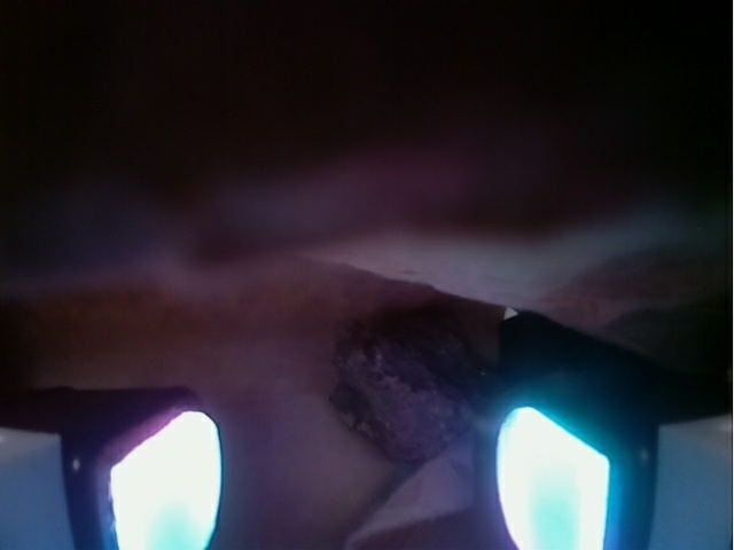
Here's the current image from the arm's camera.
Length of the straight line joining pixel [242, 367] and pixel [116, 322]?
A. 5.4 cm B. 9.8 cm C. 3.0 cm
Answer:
C
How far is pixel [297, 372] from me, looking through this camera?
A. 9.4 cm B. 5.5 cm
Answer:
A
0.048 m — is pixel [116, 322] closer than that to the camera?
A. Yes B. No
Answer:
B
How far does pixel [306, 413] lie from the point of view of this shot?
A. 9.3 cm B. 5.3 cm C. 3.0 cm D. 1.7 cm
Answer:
A
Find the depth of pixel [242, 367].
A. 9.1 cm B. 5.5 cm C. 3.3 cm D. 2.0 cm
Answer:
A
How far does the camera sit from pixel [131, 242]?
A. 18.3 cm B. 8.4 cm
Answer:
B
